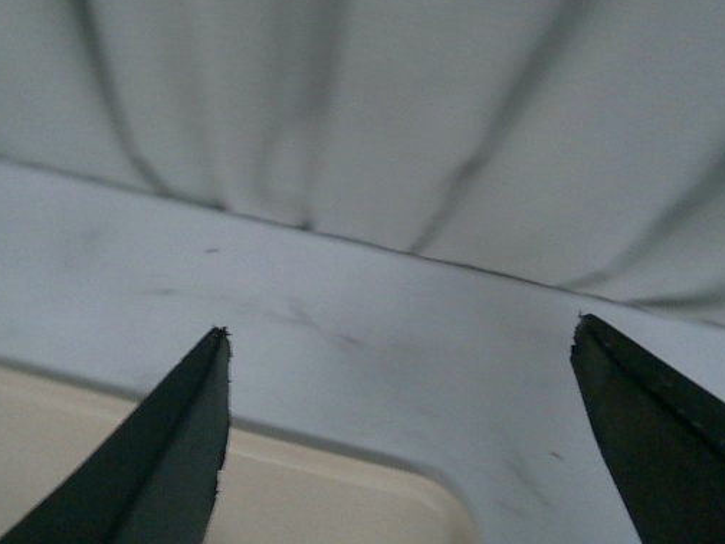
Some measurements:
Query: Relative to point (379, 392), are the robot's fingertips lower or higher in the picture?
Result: higher
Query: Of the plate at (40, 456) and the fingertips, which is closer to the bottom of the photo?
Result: the plate at (40, 456)
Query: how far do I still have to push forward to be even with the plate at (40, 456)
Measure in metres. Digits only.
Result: 0.109
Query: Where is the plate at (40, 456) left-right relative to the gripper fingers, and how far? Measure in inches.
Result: 6.1 to the left
